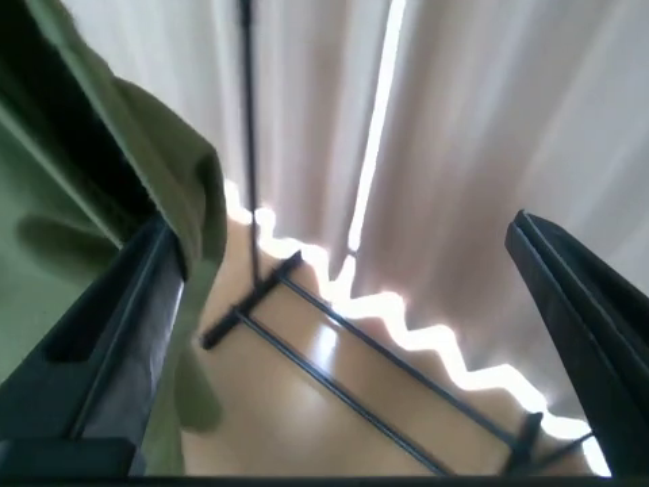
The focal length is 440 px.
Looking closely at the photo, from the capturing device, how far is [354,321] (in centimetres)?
118.8

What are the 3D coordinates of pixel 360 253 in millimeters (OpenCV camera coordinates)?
(94, 28, 1169)

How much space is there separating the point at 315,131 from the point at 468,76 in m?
0.328

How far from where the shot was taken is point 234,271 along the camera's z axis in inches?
49.54

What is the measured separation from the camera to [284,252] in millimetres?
1303

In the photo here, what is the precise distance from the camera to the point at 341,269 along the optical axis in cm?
125.9

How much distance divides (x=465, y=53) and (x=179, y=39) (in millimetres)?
615

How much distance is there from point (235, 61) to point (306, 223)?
436mm

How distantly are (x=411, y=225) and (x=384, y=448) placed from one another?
51.1cm

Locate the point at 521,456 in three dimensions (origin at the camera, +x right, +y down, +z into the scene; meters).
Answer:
(0.452, 0.490, 1.003)

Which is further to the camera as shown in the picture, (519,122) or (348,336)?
(348,336)

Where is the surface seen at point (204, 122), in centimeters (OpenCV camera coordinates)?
(-30.0, -30.2, 110.0)

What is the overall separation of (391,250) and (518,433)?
527 mm

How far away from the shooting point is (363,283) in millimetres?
1237

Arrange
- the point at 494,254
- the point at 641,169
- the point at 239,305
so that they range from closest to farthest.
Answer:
the point at 641,169, the point at 494,254, the point at 239,305

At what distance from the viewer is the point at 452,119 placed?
758 mm

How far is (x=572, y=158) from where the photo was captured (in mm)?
682

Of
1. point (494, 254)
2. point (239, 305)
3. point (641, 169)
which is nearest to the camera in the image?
point (641, 169)

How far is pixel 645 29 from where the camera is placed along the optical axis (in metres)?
0.530

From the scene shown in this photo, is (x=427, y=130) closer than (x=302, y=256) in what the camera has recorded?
Yes

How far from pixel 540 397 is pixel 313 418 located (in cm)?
56.9

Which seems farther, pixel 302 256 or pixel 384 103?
pixel 302 256

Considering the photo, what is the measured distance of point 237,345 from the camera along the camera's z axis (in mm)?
1126
